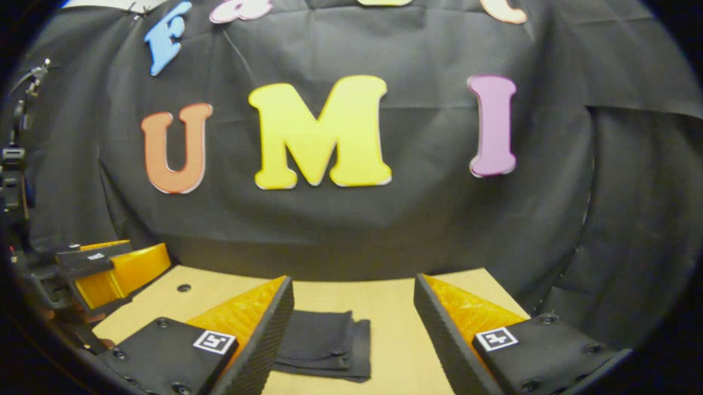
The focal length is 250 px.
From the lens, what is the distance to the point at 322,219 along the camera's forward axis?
2.082 ft

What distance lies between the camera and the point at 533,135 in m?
0.58

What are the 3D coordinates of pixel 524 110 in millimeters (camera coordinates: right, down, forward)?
(533, -293, 566)

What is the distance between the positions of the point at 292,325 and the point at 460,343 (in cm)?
53.5

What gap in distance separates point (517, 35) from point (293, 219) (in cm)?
102.4

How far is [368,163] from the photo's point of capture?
1.984ft

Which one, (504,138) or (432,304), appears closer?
(432,304)

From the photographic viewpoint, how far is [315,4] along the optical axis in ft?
1.72

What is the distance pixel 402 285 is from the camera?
696 mm

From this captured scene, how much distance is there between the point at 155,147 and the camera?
57.6 centimetres

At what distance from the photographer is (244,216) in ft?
2.12

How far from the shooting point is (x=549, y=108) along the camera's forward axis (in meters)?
0.56

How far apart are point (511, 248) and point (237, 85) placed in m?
1.01

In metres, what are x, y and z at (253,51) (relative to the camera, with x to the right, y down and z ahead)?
(-0.293, -0.486, 0.557)

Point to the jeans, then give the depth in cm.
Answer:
(325, 346), 41.4 cm

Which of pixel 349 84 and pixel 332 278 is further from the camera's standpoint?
pixel 332 278

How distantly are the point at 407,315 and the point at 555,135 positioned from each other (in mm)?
777
